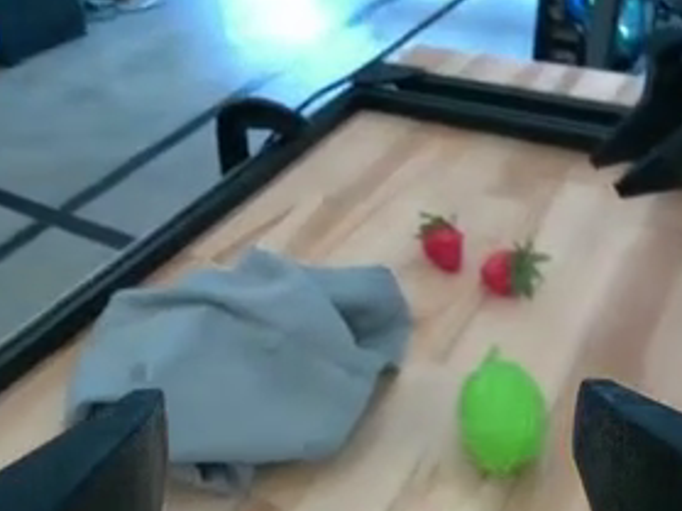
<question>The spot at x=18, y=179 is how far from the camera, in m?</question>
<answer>about 2.599 metres</answer>
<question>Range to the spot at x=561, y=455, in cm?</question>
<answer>about 46.6 centimetres</answer>
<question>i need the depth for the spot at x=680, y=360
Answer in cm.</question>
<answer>about 52.8 centimetres</answer>
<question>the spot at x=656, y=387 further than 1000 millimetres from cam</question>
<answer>no</answer>
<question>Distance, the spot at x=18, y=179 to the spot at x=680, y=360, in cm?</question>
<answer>about 246.8 centimetres</answer>
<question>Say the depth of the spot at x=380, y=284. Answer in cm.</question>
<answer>about 54.9 centimetres</answer>
